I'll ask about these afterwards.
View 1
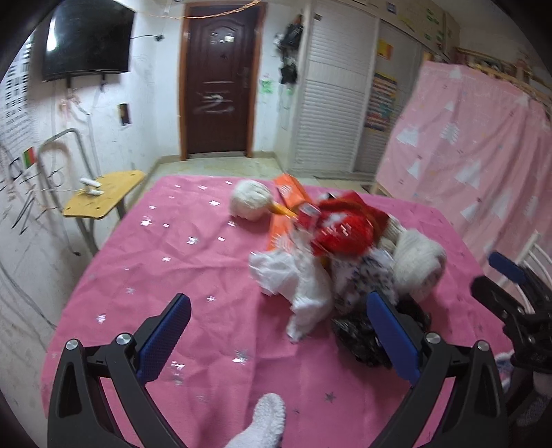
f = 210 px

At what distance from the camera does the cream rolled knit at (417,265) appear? 15.6 centimetres
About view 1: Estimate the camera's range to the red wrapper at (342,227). 14.3 centimetres
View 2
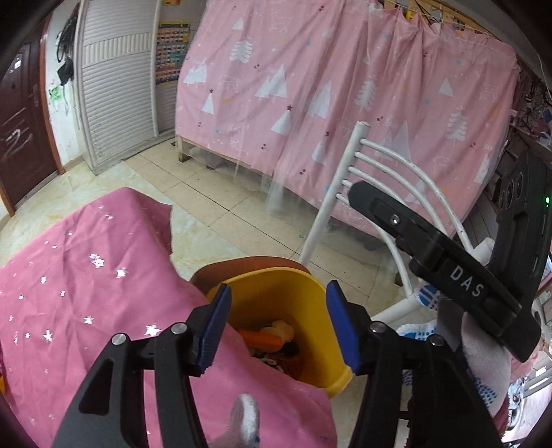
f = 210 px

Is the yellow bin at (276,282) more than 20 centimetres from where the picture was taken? yes
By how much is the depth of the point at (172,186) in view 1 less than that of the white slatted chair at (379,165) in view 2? 4.8 centimetres
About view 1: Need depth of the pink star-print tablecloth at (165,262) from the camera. 20.0 centimetres
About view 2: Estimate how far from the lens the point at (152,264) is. 18.9 centimetres
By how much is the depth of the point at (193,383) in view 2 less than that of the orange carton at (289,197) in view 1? 16.8 centimetres
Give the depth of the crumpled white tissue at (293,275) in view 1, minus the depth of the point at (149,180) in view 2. -124.7 centimetres
